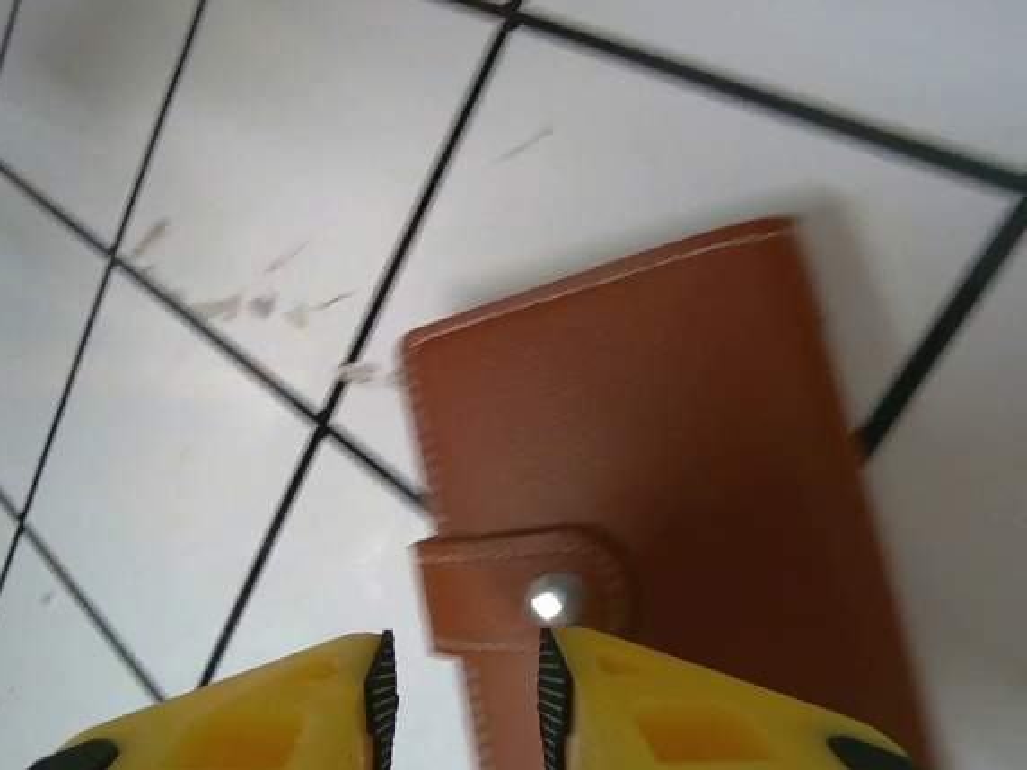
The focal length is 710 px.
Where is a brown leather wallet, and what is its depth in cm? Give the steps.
Location: (629, 424)
Edges: (425, 588), (860, 486)
Size in the image = sqrt((860 - 425)^2 + (588 - 486)^2) = 447 px
Physical size ≈ 7.7 cm
Depth = focal length * physical size / size in the image = 710 * 7.7 / 447 = 12.2 cm
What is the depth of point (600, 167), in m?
0.137
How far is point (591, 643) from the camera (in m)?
0.083
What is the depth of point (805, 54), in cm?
11.8
